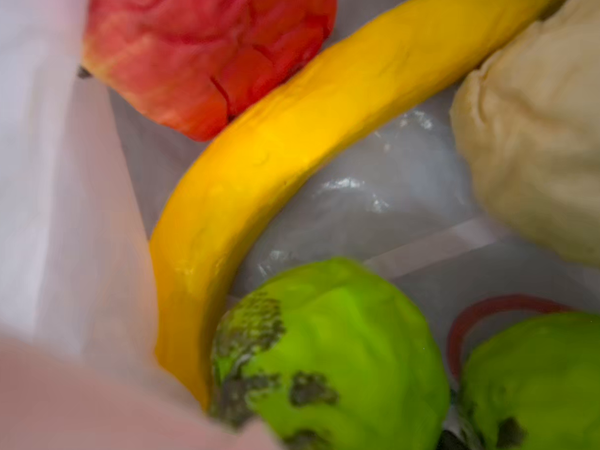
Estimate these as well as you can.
Q1. In image coordinates where x increases rightward, what sign, positive or negative, does the horizontal displacement from the bumpy green fruit at x=329, y=362 to the red fruit at x=201, y=33 have?
A1. negative

Q2. Cutting the photo along a vertical line between the red fruit at x=201, y=33 and the bumpy green fruit at x=329, y=362, which half, right or left, would the red fruit at x=201, y=33 end up in?
A2. left

